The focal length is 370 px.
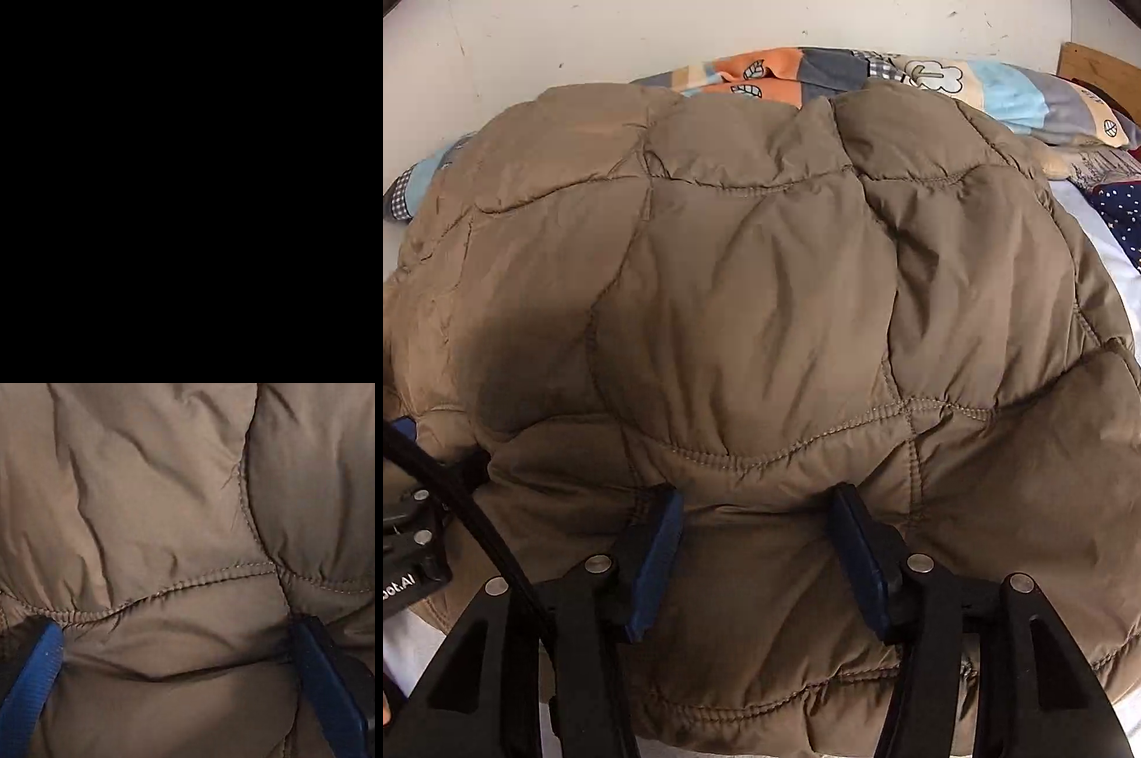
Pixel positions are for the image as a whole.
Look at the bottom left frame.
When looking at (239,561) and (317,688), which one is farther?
(239,561)

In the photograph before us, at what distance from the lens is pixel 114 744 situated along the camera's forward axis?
0.336ft

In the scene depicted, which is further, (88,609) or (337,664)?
(88,609)

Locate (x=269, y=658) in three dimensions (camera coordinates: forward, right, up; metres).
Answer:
(0.117, 0.026, -0.029)

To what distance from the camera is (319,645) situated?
98 millimetres

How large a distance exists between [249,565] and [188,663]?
36 millimetres

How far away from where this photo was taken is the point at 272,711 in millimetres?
106

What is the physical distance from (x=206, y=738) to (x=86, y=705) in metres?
0.038

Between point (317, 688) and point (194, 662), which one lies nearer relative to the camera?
point (317, 688)

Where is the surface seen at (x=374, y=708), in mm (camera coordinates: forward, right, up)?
(72, 41, -32)

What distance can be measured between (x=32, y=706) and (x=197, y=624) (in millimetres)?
54

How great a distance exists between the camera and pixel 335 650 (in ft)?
0.309

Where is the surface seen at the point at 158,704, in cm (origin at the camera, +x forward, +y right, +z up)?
(10.9, -0.9, -4.1)

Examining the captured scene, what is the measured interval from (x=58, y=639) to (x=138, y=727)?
3.7 cm

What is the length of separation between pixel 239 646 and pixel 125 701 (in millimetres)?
39

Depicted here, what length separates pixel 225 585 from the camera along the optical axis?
11.5cm

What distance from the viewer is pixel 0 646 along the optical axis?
0.114 meters

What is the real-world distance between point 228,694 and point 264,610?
0.095 feet

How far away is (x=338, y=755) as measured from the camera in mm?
75

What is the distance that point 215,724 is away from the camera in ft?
0.344

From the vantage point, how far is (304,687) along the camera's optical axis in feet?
0.334
